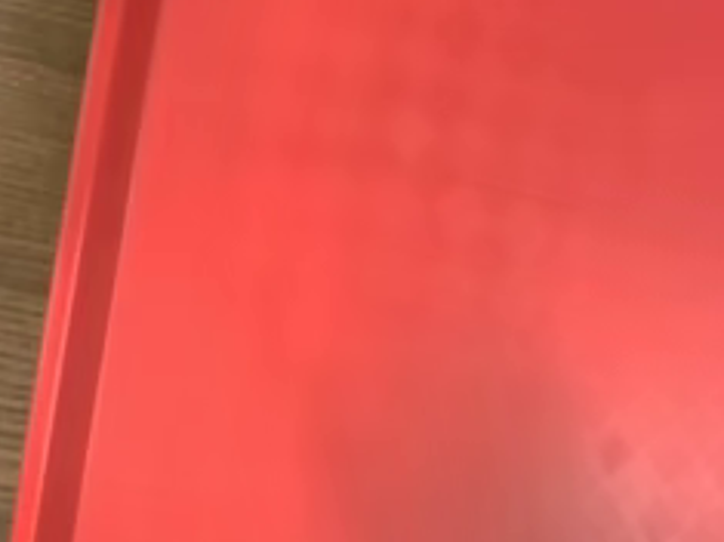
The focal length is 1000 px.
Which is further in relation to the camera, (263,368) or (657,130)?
(657,130)

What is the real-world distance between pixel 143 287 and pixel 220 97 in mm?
48

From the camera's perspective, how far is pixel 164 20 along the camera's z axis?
0.229m

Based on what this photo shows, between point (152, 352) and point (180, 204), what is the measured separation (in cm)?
3.5

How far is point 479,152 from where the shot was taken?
0.258m

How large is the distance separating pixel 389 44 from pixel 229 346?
8.2 centimetres

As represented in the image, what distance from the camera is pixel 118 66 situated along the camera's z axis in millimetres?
220

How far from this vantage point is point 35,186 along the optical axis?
0.220 meters

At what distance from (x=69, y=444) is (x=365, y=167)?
9.6cm

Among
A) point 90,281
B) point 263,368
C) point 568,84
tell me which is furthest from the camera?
point 568,84

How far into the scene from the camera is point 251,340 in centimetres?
23.5

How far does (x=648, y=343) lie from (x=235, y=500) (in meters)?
0.117

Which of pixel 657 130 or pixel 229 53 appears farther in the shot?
pixel 657 130

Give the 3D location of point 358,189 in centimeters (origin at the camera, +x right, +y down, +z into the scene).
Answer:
(-0.2, -1.9, 24.6)

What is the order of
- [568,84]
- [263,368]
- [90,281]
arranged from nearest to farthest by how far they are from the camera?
1. [90,281]
2. [263,368]
3. [568,84]

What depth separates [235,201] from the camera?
0.770ft

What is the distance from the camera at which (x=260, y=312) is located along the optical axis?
0.775 ft

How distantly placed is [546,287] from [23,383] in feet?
0.435

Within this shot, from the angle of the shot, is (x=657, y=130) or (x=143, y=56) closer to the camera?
(x=143, y=56)

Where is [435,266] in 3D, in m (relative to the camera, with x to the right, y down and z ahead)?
(0.017, -0.001, 0.254)

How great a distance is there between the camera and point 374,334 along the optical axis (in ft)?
0.811

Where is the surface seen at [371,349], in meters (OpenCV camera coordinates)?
(0.001, 0.019, 0.247)

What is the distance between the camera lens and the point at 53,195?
221 millimetres
